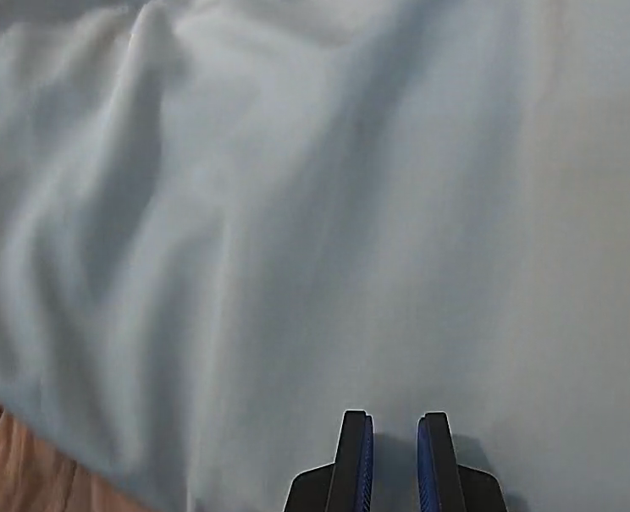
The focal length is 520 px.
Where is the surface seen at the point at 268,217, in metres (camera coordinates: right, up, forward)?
(-0.014, 0.012, 0.162)

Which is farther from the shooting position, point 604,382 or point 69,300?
point 69,300

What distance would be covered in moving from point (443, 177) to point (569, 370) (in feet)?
0.22

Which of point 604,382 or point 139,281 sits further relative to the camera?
point 139,281

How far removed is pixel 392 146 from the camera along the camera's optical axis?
0.16 m

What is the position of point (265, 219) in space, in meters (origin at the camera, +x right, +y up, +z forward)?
(-0.015, 0.011, 0.162)

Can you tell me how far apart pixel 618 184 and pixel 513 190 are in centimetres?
3.1

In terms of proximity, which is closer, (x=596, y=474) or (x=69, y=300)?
(x=596, y=474)

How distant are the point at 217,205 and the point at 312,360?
62 millimetres

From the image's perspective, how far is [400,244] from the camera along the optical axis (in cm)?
14.9

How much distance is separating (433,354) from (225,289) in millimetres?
64

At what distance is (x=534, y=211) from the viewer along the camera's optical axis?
13.8 cm

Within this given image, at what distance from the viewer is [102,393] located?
0.16 metres

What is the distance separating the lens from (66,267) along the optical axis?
177mm

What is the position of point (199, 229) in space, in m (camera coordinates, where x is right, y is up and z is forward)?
(-0.038, 0.009, 0.170)

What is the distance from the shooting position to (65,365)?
0.539ft

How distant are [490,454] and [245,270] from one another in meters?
0.09

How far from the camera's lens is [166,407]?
15.3 cm

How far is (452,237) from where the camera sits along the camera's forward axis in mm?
144

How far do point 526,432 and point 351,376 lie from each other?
0.157ft

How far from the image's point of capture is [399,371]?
0.13 m
